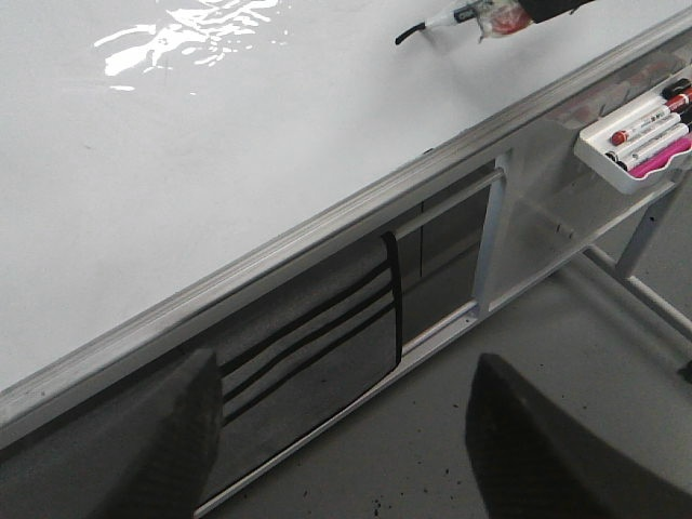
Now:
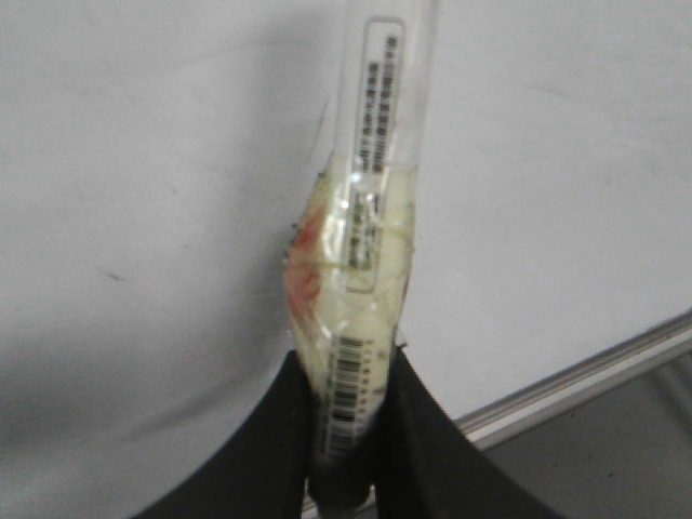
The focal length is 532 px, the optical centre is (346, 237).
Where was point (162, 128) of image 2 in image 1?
[96, 75]
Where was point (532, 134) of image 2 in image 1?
[281, 62]
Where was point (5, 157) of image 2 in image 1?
[34, 94]
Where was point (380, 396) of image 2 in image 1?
moved
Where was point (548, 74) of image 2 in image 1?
[278, 31]
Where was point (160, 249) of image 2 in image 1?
[105, 132]
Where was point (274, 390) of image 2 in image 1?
on the gripper
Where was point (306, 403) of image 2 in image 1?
on the gripper
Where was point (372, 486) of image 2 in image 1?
on the gripper
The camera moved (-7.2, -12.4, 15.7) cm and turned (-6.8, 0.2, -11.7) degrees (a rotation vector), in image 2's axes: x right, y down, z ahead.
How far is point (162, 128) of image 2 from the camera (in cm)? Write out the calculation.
Match in image 1: (96, 75)
Lens distortion: small
Without the rotation = (96, 75) rotated by (6.8, -0.2, 11.7) degrees = (128, -48)
Shift in y = -48 − 128 = -176 px
Pixels from centre = -48 − 237 = -285 px
Depth = (focal length × move down − pixels from centre × move ahead) ÷ shift = (532 × (-12.4) − (-285) × 15.7) ÷ (-176) = (-6596.8 − (-4474.5)) ÷ (-176) = -2122.3 ÷ (-176) = 12.1 cm
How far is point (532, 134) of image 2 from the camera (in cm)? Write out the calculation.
Match in image 1: (281, 62)
Lens distortion: small
Without the rotation = (281, 62) rotated by (6.8, -0.2, 11.7) degrees = (321, -21)
Shift in x = 321 − 532 = -211 px
Pixels from centre = 321 − 346 = -25 px
Depth = (focal length × move right − pixels from centre × move ahead) ÷ shift = (532 × (-7.2) − (-25) × 15.7) ÷ (-211) = (-3830.4 − (-392.5)) ÷ (-211) = -3437.9 ÷ (-211) = 16.3 cm
